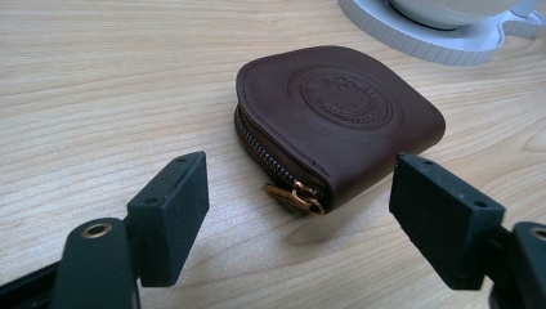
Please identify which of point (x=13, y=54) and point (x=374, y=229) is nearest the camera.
Point (x=374, y=229).
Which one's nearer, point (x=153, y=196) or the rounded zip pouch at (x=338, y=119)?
Point (x=153, y=196).
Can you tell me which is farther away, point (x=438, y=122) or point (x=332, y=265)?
Point (x=438, y=122).
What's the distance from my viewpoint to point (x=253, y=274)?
0.112 m.
